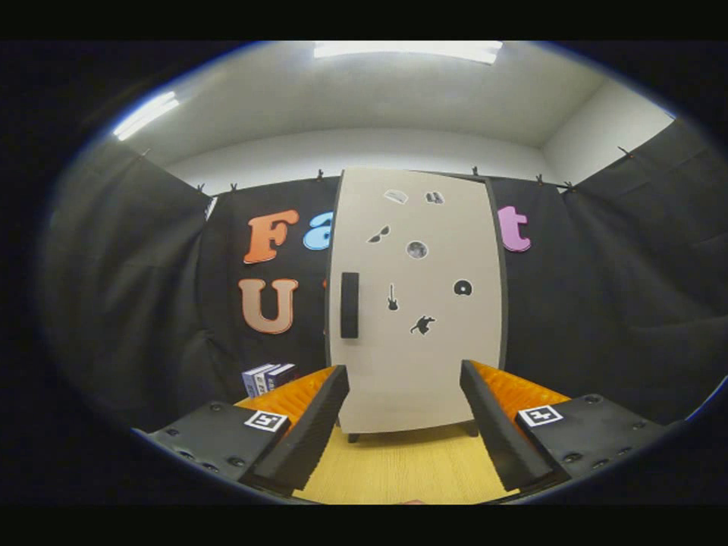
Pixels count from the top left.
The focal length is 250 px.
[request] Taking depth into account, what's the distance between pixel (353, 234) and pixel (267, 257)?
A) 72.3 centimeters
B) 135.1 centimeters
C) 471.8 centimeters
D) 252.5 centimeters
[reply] A)
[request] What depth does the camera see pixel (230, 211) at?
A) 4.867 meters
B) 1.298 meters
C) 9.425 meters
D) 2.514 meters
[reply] B)
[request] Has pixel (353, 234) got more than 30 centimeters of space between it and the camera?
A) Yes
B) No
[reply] A)
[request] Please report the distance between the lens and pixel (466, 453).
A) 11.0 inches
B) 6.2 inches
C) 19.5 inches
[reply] C)
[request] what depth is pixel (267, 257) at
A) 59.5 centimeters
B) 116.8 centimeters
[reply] B)
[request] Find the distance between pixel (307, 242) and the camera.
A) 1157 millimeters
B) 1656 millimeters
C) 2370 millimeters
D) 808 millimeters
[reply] A)
